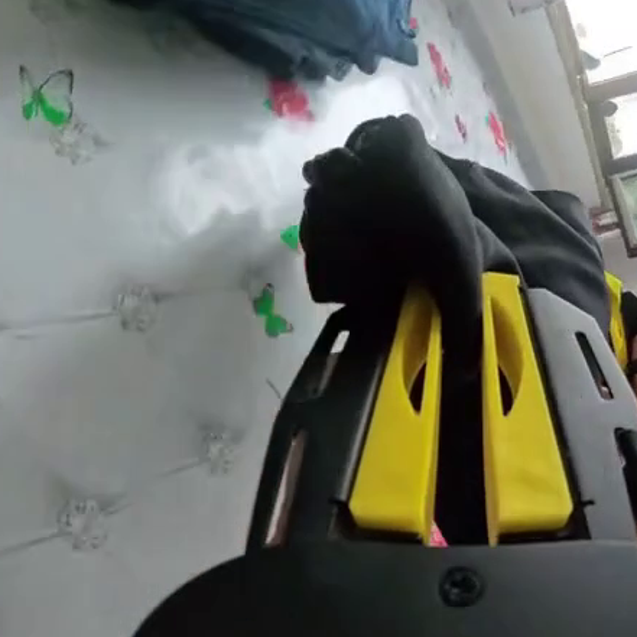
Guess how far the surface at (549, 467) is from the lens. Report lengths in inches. Around 2.4 in
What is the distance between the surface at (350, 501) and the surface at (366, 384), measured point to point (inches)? Around 1.0 in
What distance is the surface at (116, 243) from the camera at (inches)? Around 10.2 in
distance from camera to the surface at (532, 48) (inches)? Around 45.2 in
